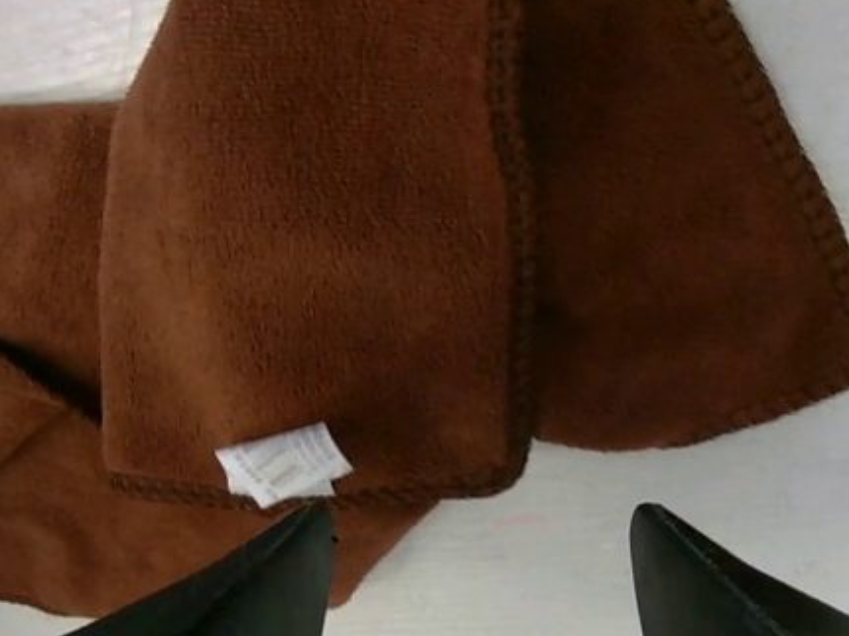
the brown towel at x=300, y=223 forward offset from the fingertips along the gripper's axis: 4 cm
sideways alignment to the brown towel at x=300, y=223: 3 cm left
